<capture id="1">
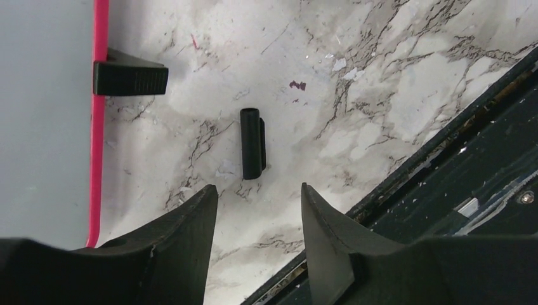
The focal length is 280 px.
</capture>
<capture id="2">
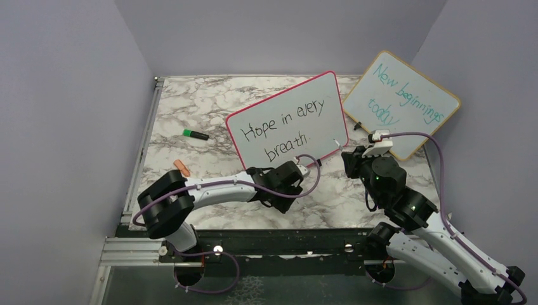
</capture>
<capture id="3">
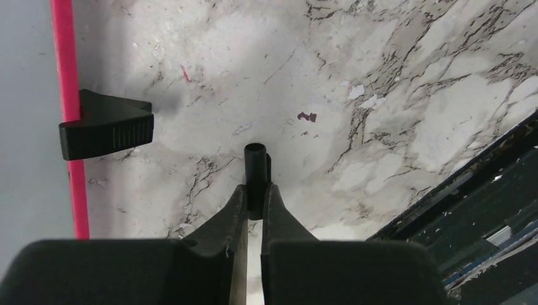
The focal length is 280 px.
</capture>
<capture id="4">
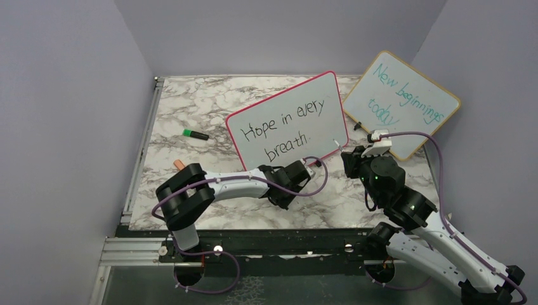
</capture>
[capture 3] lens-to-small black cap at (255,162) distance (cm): 13.7
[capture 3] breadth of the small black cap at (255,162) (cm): 1.2
